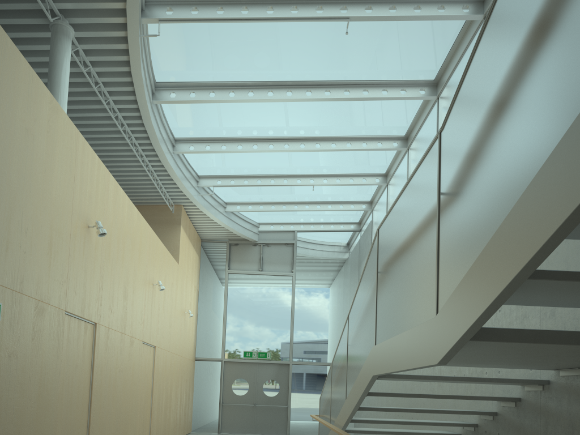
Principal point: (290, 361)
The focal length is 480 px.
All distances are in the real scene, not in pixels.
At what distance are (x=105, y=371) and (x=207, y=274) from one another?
806 cm

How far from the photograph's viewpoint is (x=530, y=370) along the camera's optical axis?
447cm

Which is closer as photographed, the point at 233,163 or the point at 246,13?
the point at 246,13

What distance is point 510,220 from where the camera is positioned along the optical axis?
67.0 inches

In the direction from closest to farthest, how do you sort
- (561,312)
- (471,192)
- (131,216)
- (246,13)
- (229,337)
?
(471,192), (561,312), (246,13), (131,216), (229,337)

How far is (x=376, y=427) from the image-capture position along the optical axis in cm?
1103

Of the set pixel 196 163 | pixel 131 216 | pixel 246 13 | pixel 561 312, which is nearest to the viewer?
pixel 561 312

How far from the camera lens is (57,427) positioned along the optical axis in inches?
208

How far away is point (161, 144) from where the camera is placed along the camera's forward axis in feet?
27.2

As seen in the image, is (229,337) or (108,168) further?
(229,337)

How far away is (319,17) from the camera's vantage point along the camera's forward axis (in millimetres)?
5829

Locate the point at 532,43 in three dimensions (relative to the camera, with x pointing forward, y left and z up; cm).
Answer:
(163, -82, 108)

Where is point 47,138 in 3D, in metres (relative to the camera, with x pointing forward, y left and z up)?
(4.73, 2.39, 2.19)

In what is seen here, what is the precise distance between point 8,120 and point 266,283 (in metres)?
10.3

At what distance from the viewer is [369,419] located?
5.70 metres

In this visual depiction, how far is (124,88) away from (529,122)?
662 cm

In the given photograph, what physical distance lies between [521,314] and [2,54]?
5089 millimetres

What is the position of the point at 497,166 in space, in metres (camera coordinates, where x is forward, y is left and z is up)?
(1.86, -0.80, 0.75)

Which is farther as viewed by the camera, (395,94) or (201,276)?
(201,276)

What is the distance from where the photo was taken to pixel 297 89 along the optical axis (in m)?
7.54

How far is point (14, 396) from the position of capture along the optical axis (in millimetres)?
4320

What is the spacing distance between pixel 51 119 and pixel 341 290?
10274mm

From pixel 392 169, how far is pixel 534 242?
988cm
